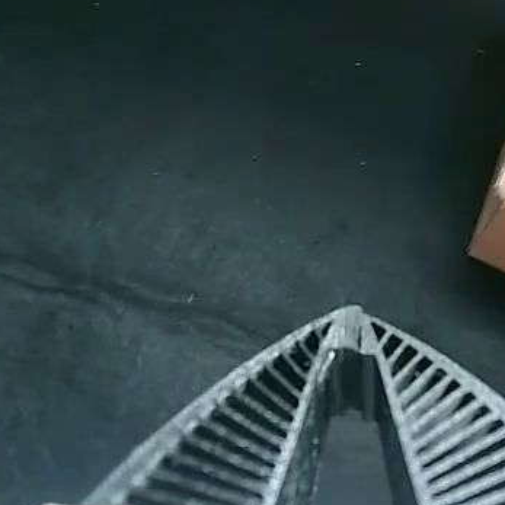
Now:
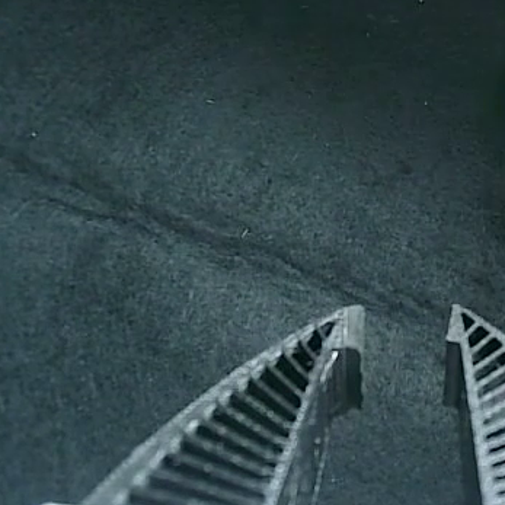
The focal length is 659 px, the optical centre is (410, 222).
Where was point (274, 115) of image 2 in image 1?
[218, 183]
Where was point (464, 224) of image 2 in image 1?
[400, 277]
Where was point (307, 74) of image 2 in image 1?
[249, 142]
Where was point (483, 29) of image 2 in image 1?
[417, 90]
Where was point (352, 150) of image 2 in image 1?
[293, 212]
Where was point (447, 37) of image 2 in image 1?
[382, 98]
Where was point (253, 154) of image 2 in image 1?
[199, 222]
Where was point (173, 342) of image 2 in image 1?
[124, 407]
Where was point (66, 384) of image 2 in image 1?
[21, 454]
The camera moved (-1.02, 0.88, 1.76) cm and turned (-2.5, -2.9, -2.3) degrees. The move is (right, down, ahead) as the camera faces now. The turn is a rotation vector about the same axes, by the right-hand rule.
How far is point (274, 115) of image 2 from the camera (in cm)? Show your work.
In image 1: (218, 183)
Lens distortion: small
Corrected for the turn = (218, 183) rotated by (2.5, 2.9, 2.3) degrees = (255, 148)
Disparity in y = 148 − 115 = 33 px
Pixels from centre = 148 − 222 = -74 px
Depth = (focal length × move down − pixels from centre × move ahead) / disparity = (659 × 0.88 − (-74) × 1.76) / 33 = (579.92 − (-130.24)) / 33 = 710.16 / 33 = 21.5 cm
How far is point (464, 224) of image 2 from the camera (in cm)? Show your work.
In image 1: (400, 277)
Lens distortion: small
Corrected for the turn = (400, 277) rotated by (2.5, 2.9, 2.3) degrees = (432, 248)
Disparity in x = 432 − 464 = -32 px
Pixels from centre = 432 − 410 = 22 px
Depth = (focal length × move right − pixels from centre × move ahead) / disparity = (659 × (-1.02) − 22 × 1.76) / (-32) = (-672.18 − 38.72) / (-32) = -710.9 / (-32) = 22.2 cm
